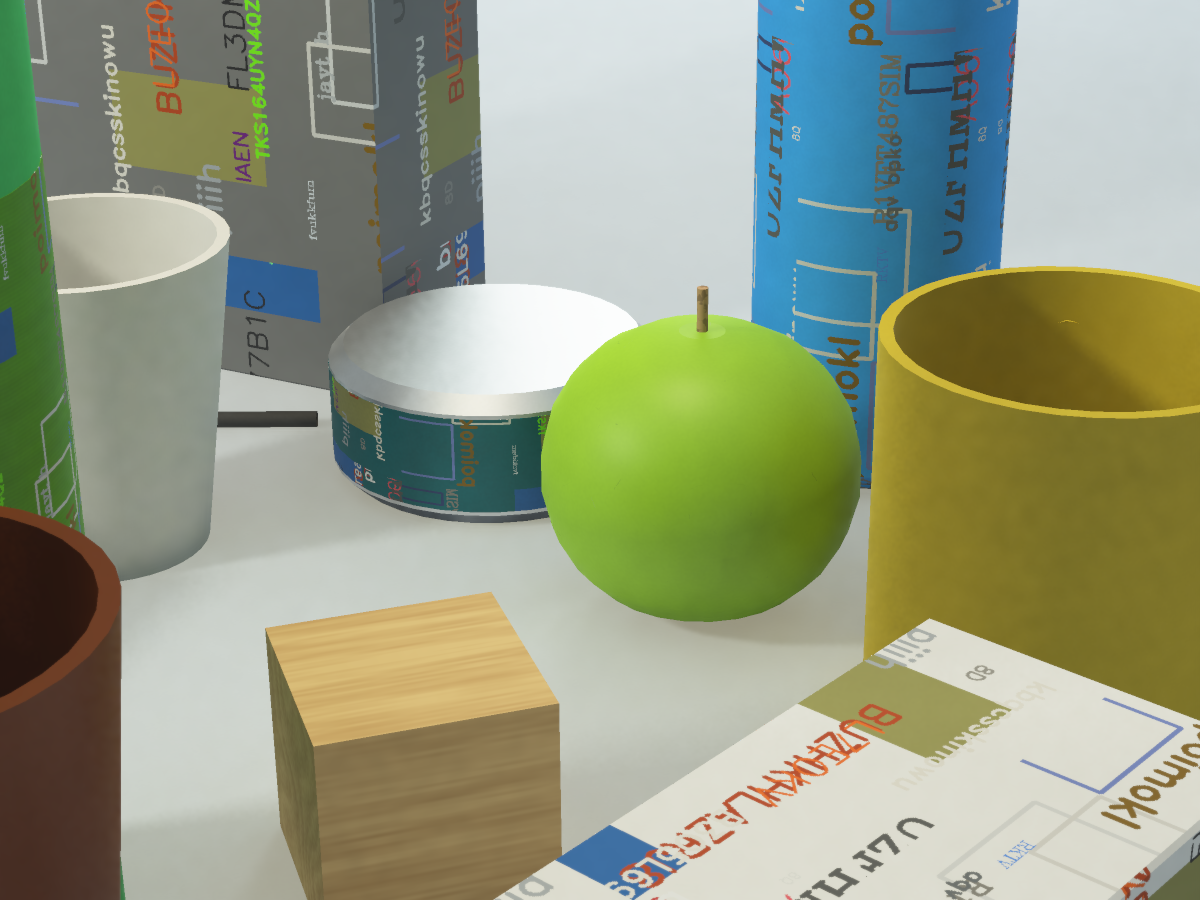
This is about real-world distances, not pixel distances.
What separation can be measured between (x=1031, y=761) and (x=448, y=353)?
27.4cm

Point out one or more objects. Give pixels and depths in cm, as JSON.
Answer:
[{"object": "cup", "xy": [142, 368], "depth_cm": 52.5}, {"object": "can", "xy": [460, 395], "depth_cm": 56.4}]

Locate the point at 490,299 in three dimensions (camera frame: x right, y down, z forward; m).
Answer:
(-0.029, -0.041, 0.622)

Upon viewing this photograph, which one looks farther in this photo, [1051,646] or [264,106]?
[264,106]

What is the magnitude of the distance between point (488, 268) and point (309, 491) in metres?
0.170

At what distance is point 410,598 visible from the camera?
542mm

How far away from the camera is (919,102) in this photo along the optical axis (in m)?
0.546

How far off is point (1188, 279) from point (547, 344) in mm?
245

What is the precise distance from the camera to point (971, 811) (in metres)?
0.332

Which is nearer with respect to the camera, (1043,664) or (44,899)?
(44,899)

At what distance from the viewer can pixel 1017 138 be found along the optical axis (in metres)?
0.870

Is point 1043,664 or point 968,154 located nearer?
point 1043,664

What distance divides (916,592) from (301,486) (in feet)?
0.632

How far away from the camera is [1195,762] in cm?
34.3

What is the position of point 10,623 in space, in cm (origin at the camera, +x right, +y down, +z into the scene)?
(-8.5, 2.5, 33.4)

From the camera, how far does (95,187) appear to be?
664 millimetres

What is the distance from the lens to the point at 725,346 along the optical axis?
0.507 meters

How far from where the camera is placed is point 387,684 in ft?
1.373
